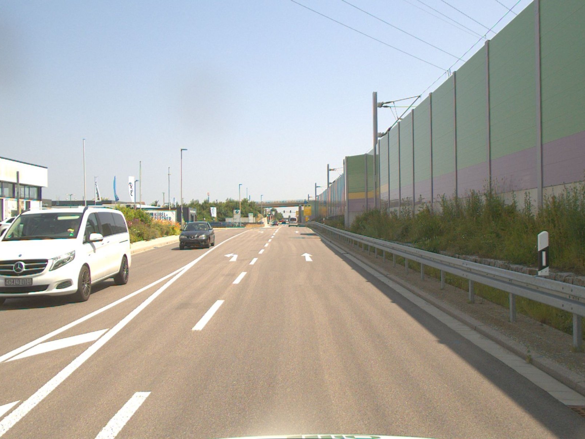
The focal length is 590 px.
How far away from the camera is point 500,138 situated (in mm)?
17391

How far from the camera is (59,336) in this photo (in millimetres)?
8145

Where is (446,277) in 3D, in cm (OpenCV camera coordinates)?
(384, 137, 1463)

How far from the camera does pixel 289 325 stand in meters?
8.73

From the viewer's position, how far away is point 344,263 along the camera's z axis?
824 inches

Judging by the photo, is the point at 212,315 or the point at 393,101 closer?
the point at 212,315

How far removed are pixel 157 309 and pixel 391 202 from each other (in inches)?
1093

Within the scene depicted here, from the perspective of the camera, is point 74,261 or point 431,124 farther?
point 431,124

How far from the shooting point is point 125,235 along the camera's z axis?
1542 centimetres

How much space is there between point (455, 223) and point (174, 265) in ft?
33.0

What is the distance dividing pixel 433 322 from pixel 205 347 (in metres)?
3.73

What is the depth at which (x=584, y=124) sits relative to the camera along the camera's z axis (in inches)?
490

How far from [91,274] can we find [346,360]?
7679 mm

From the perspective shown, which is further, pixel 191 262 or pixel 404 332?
pixel 191 262

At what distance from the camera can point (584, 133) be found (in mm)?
12457

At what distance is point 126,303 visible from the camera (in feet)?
37.7

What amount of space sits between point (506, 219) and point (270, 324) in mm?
9015

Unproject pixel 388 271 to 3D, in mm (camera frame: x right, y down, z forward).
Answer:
(2766, 1447, 16992)

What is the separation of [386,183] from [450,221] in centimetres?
1749

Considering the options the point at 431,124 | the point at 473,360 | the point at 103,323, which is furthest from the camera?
the point at 431,124

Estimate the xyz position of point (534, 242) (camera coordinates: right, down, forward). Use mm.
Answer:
(5143, 468, 12474)

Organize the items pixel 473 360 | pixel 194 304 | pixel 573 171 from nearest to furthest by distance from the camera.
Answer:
1. pixel 473 360
2. pixel 194 304
3. pixel 573 171

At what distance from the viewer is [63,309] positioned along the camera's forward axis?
434 inches
